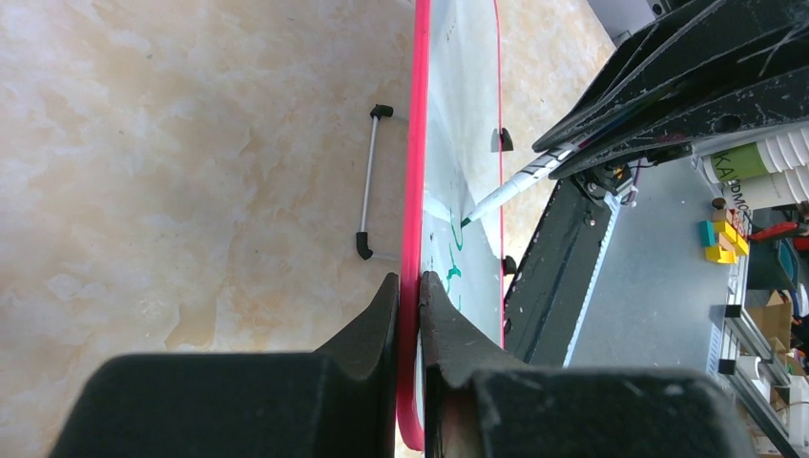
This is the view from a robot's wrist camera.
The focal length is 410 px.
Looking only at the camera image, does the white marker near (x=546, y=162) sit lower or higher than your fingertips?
Higher.

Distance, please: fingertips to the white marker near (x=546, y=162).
10.6 centimeters.

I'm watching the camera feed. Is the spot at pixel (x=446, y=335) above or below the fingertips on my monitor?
Below.

